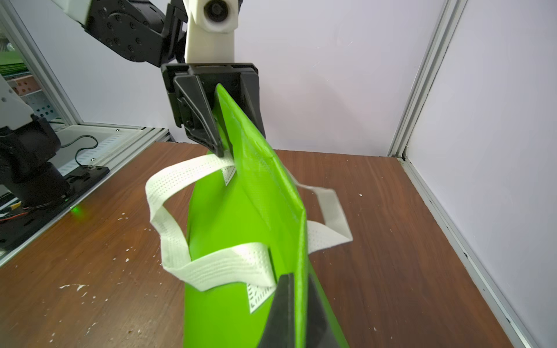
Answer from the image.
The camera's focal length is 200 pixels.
Looking at this photo, is the point at (418, 132) or the point at (449, 250) farther from where the picture was taken? Format: JSON -> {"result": "point at (418, 132)"}
Depth to the point at (53, 333), please. [inches] Format: JSON -> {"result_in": 9.4}
how about the point at (112, 218), is it farther than 10 inches from the camera
Format: JSON -> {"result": true}
Can you tell if the point at (81, 139) is more than 10 inches away from the camera? Format: JSON -> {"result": true}
what depth is the point at (402, 173) at
[inches] Format: JSON -> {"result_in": 20.2}
